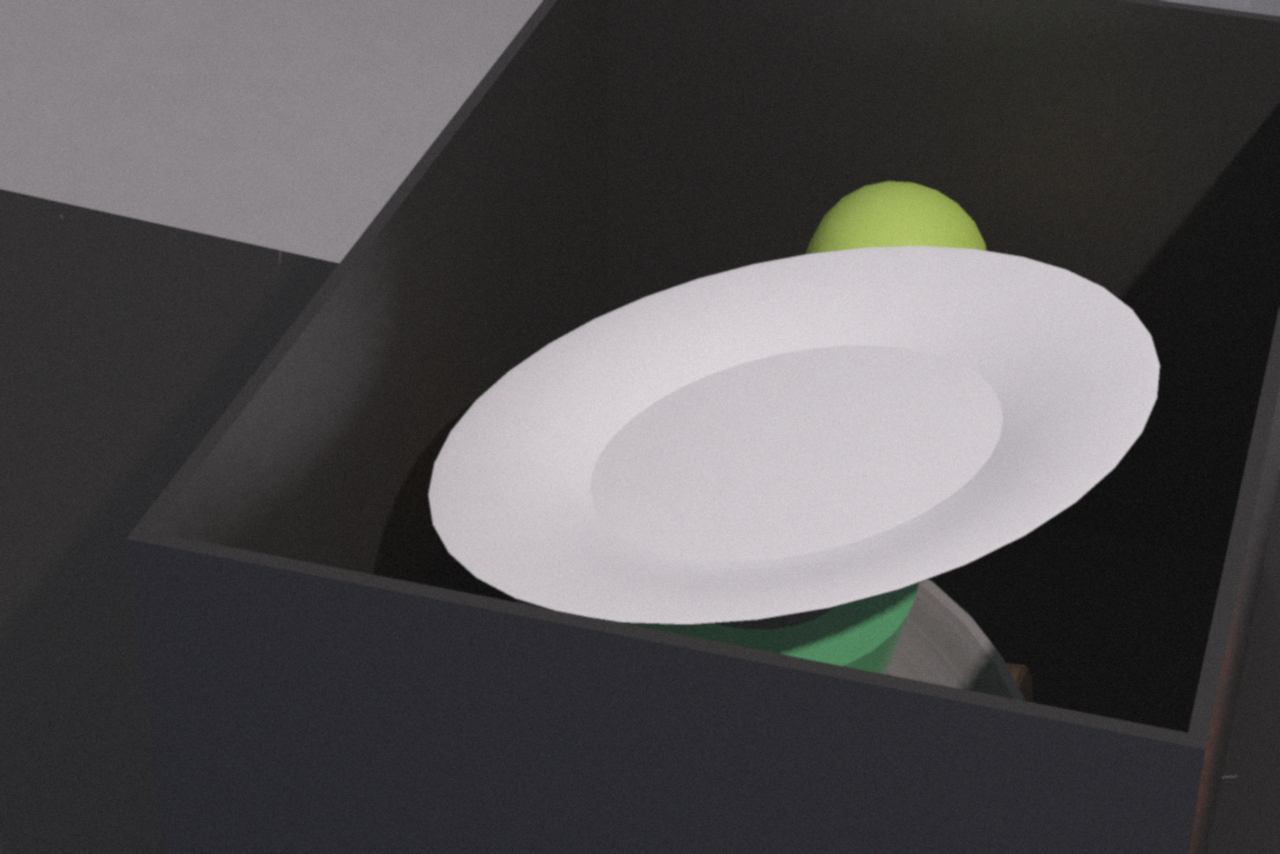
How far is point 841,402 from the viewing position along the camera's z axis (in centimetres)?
80.7

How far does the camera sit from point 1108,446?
2.403 ft

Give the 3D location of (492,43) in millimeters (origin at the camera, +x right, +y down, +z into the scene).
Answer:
(-175, -454, 3274)

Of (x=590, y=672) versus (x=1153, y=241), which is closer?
(x=590, y=672)

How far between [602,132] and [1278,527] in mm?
298

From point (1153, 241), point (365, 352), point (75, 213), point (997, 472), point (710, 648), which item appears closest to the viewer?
point (710, 648)

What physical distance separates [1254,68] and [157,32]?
2.52 m

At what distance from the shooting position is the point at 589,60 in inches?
38.24

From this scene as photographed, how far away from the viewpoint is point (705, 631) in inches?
30.62

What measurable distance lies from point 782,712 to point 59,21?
9.279 ft

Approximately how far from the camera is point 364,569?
2.725 ft

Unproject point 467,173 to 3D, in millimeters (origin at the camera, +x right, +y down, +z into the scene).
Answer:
(-54, -79, 861)

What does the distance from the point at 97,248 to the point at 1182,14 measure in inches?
20.37

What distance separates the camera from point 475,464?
0.80 meters

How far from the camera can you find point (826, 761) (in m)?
0.64

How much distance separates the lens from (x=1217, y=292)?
3.191 ft

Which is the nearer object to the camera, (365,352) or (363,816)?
(363,816)
